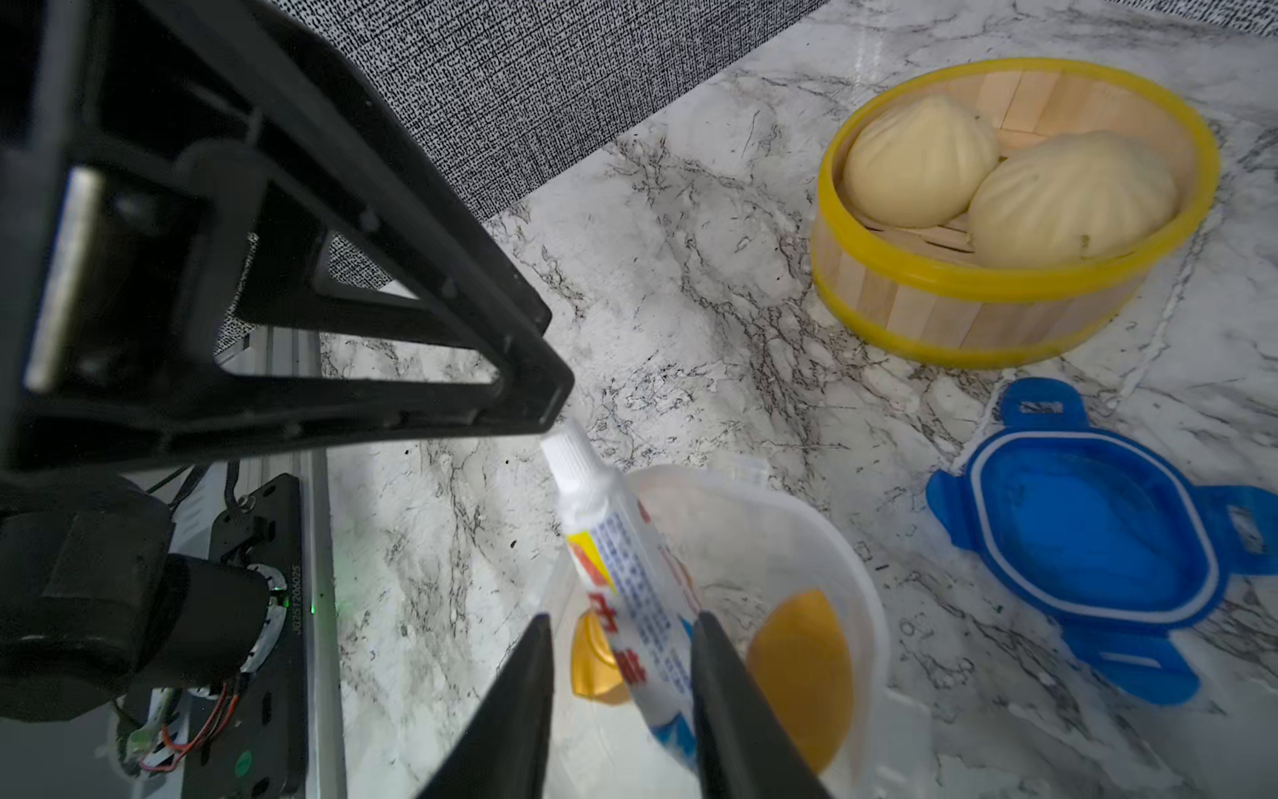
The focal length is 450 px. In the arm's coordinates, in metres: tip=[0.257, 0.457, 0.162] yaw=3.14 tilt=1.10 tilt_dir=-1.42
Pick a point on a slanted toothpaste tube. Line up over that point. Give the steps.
Slanted toothpaste tube: at (607, 547)
Going straight down, the gripper lands at: (634, 647)
Offset right in the picture ≈ -0.004 m
Offset up in the picture ≈ 0.018 m
Picture right, in the arm's axes = (cos(yaw), sin(yaw)) = (cos(3.14), sin(3.14)) = (-1.000, 0.002)
Picture up, in the arm's axes = (-sin(yaw), cos(yaw)) = (-0.002, -1.000)
Move = offset right × picture right + offset up × picture up = -0.004 × (-1.000, 0.002) + 0.018 × (-0.002, -1.000) = (0.004, -0.018) m
Goal = tip + move = (0.257, 0.457) + (0.004, -0.018) = (0.261, 0.439) m
Distance to move = √(0.004² + (-0.018)²) = 0.018 m
Lined up already (within 0.02 m)? 0.018 < 0.02, so yes
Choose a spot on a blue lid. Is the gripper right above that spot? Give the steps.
Blue lid: at (1079, 554)
Going straight down, the gripper lands at: (634, 647)
Offset right in the picture ≈ 0.163 m
Offset up in the picture ≈ 0.044 m
Picture right, in the arm's axes = (cos(yaw), sin(yaw)) = (cos(3.14), sin(3.14)) = (-1.000, 0.002)
Picture up, in the arm's axes = (-sin(yaw), cos(yaw)) = (-0.002, -1.000)
Move = offset right × picture right + offset up × picture up = 0.163 × (-1.000, 0.002) + 0.044 × (-0.002, -1.000) = (-0.163, -0.044) m
Goal = tip + move = (0.257, 0.457) + (-0.163, -0.044) = (0.094, 0.413) m
Distance to move = √((-0.163)² + (-0.044)²) = 0.169 m
Lined up (within 0.02 m)? 0.169 ≥ 0.02, so no
